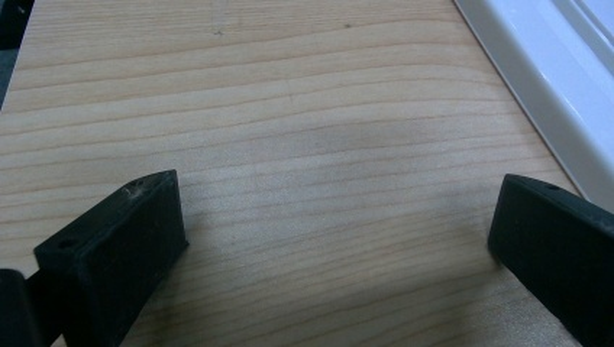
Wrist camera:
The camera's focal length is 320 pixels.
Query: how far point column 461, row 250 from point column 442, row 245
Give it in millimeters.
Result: 6mm
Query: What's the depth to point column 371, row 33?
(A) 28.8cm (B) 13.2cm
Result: B
